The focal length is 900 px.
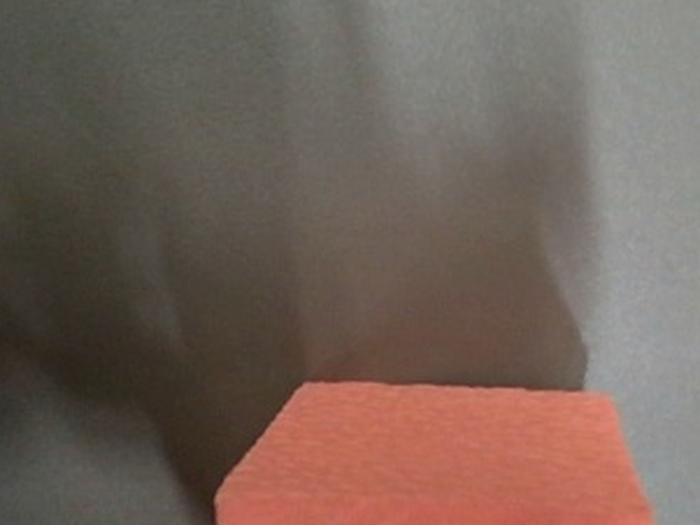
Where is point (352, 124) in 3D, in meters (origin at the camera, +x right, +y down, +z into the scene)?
(0.001, -0.023, 0.157)

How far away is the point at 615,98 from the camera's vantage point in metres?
0.156

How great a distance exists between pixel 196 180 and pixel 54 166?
2.2 cm

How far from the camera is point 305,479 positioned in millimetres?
125

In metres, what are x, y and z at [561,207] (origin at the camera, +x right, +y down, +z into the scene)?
(0.039, -0.010, 0.163)

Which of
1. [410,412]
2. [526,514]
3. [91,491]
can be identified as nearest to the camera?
[526,514]

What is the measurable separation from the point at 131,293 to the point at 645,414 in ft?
0.336

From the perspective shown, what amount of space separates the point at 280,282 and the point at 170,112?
0.112ft

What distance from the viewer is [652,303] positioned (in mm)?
170

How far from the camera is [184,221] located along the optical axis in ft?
0.531

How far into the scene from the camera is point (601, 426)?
14.9cm

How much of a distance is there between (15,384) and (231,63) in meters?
0.070

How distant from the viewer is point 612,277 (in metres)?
0.168

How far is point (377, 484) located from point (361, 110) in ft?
0.214

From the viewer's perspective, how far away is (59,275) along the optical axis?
0.539ft

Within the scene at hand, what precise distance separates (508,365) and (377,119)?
2.13 inches

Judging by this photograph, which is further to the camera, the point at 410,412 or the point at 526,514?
the point at 410,412

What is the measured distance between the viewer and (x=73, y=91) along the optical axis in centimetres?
15.4

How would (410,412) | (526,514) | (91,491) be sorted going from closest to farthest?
(526,514) → (410,412) → (91,491)

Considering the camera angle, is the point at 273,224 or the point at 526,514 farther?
the point at 273,224

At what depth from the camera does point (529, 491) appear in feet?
0.395

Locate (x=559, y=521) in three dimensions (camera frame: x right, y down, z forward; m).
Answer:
(0.027, 0.034, 0.115)
